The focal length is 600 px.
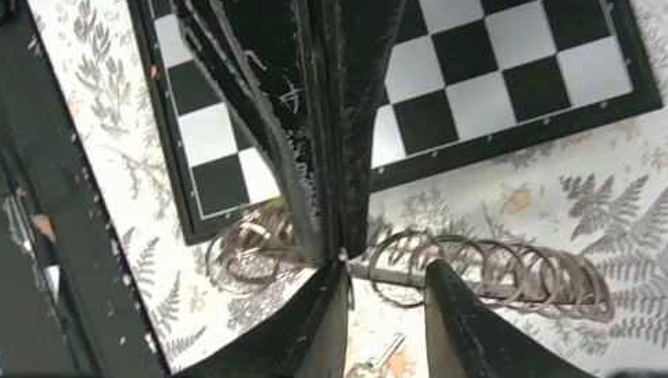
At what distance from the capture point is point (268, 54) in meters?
0.120

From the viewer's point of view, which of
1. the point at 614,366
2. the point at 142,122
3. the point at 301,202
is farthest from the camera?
the point at 142,122

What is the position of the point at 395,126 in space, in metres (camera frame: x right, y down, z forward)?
(0.040, -0.039, 0.380)

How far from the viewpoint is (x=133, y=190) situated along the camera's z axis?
0.445 metres

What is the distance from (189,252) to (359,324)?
0.131 metres

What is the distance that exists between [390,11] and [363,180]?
0.132ft

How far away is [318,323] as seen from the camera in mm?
102

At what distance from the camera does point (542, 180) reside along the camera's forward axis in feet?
1.231

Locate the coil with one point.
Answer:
(517, 269)

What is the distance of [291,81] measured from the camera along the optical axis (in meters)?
0.125

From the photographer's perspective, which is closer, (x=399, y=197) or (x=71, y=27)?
(x=399, y=197)

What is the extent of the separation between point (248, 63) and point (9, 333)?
1.395 ft

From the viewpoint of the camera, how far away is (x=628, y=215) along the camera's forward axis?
0.361 meters

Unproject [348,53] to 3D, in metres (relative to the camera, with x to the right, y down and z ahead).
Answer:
(0.003, -0.028, 0.124)

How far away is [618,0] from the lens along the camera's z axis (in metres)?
0.351

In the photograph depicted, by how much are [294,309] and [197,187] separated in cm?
31.5

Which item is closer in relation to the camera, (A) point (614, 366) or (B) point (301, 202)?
(B) point (301, 202)

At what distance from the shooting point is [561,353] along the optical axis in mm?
366
